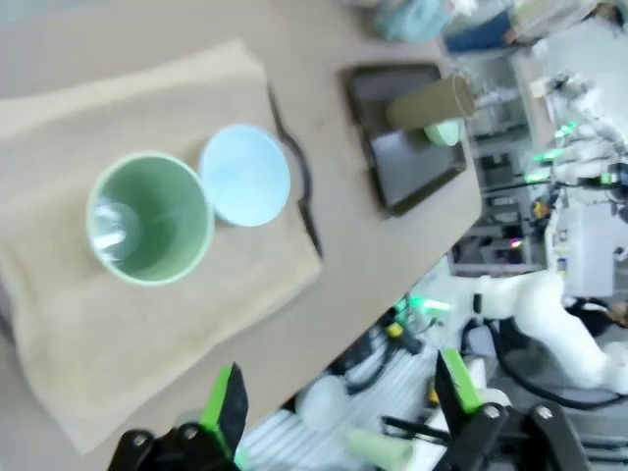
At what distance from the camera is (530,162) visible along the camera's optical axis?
2.199 metres

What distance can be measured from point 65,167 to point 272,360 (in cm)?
35.7

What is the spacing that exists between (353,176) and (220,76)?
27.9 cm

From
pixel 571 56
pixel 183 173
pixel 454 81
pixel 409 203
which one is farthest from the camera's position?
pixel 571 56

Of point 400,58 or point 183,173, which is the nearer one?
point 183,173

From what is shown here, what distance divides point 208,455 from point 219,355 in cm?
35.9

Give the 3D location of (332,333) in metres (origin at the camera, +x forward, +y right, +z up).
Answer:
(0.554, 0.029, -0.147)

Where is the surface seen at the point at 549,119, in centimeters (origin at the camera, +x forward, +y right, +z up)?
(216.4, 176.6, 91.2)

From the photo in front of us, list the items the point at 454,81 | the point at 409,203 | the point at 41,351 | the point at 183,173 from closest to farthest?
the point at 183,173, the point at 41,351, the point at 454,81, the point at 409,203

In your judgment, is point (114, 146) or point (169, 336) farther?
point (169, 336)

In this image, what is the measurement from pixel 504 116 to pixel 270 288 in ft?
14.175

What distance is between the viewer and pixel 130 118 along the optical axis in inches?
13.20

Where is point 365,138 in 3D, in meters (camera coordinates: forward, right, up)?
(0.606, 0.091, 0.179)

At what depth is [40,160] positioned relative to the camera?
10.66 inches

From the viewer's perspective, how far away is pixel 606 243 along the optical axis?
6.601ft

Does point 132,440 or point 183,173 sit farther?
point 183,173

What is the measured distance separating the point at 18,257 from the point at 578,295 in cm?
270.3

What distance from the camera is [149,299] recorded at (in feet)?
1.169

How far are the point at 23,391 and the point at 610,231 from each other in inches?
123.20

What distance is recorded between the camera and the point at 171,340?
365 mm

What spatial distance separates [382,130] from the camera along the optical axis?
64.3 centimetres

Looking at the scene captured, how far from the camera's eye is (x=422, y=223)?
29.03 inches

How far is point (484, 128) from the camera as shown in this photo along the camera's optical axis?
3.273 meters
